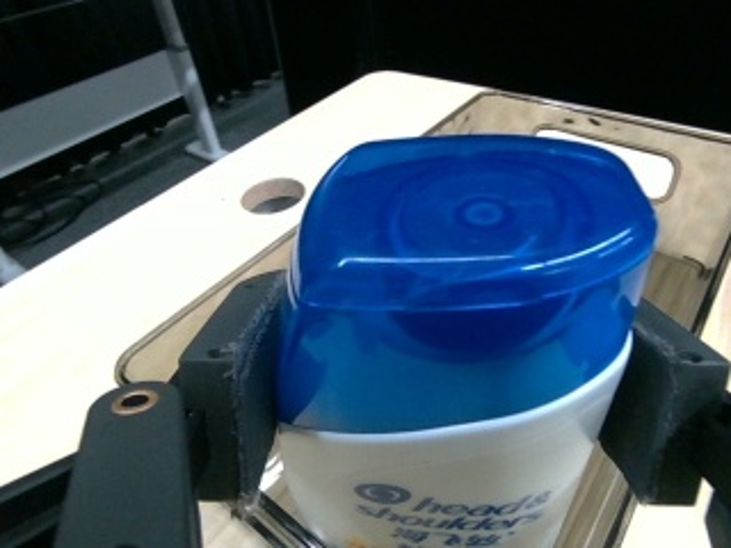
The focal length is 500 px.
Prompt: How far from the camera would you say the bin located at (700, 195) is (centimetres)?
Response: 26 cm

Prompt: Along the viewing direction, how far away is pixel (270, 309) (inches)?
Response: 3 in

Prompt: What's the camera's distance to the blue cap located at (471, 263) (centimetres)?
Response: 6 cm

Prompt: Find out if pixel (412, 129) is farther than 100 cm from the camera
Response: No

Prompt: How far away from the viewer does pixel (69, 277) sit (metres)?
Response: 0.33 m

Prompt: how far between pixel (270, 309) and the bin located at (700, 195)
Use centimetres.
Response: 26 cm

